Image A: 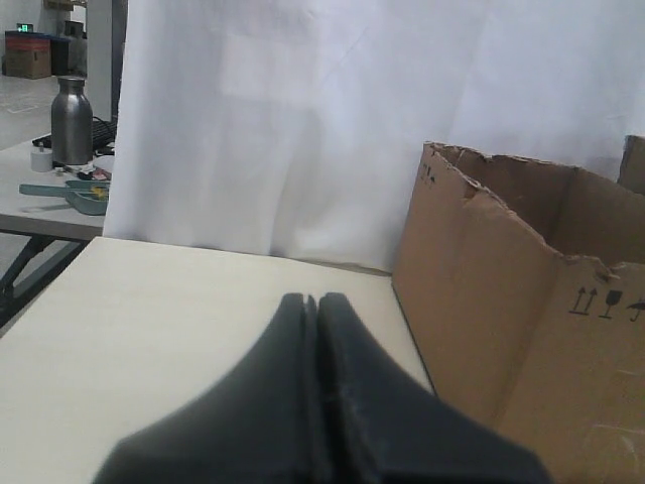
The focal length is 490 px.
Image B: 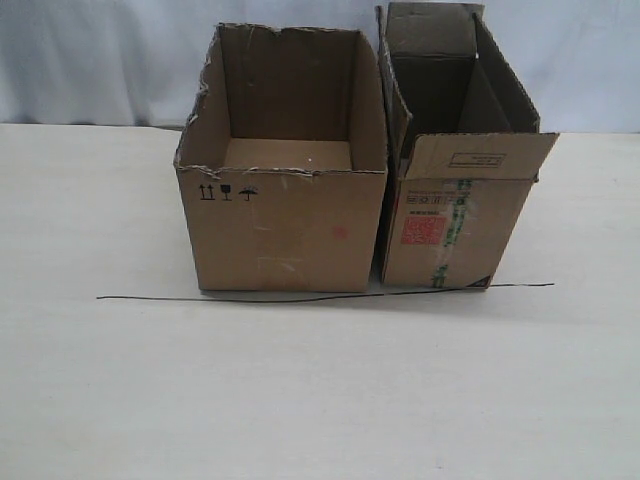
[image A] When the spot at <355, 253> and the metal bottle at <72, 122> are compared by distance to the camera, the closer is the spot at <355, 253>.
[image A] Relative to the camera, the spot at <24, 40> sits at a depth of 182 inches.
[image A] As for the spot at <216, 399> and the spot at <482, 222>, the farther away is the spot at <482, 222>.
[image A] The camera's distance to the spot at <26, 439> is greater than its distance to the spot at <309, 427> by 11 inches.
